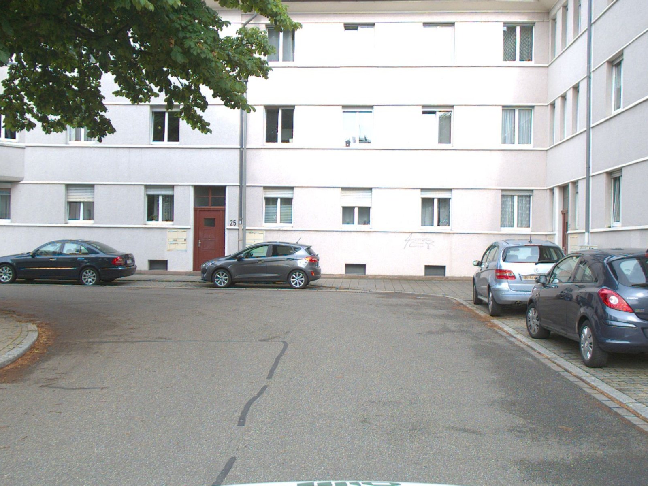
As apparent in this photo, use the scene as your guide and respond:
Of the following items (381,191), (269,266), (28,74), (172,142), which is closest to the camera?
(28,74)

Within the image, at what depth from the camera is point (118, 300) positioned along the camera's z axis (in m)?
16.3

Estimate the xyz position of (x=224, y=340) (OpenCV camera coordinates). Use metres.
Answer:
(-1.53, 1.42, 10.01)

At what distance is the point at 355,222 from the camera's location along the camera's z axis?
2526 centimetres

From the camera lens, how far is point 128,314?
1337 cm

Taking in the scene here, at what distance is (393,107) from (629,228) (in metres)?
10.6

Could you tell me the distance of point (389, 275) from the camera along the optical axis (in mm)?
24981

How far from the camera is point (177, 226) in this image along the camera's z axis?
25.5 m

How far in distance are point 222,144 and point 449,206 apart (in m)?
9.07

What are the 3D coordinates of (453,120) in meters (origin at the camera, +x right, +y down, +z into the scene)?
(4.93, -4.47, 24.96)

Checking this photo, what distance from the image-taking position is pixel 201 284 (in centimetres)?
2249

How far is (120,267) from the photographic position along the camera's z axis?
21.6 meters

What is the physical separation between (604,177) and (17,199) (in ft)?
70.3

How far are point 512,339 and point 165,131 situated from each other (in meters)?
18.5

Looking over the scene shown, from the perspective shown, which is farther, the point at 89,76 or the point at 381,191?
the point at 381,191

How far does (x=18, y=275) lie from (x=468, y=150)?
16550mm

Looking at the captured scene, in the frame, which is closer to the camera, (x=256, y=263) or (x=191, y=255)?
(x=256, y=263)

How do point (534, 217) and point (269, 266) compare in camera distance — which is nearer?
point (269, 266)

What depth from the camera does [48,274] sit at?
2160cm

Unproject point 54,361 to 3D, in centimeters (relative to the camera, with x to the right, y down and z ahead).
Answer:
(-356, 148, 859)

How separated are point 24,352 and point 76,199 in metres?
18.2

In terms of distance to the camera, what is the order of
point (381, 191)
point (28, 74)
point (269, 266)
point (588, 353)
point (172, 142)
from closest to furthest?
1. point (588, 353)
2. point (28, 74)
3. point (269, 266)
4. point (381, 191)
5. point (172, 142)

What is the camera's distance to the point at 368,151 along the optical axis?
82.3 ft
